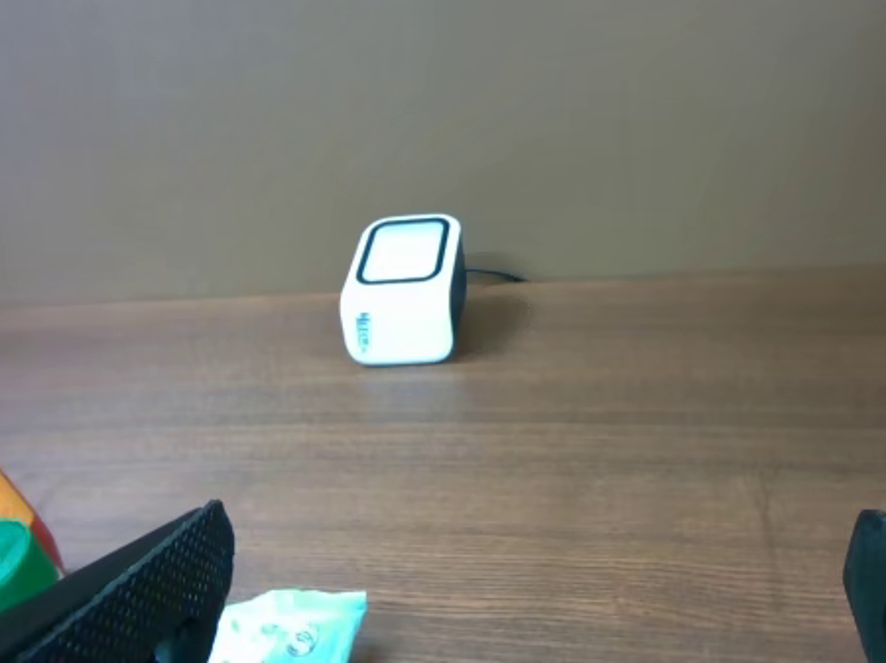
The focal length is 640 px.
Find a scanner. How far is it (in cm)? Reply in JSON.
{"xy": [404, 292], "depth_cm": 50.3}
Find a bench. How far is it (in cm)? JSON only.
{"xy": [743, 445], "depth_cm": 39.2}
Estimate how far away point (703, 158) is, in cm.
57.3
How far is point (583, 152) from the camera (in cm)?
58.3
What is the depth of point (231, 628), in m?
0.26
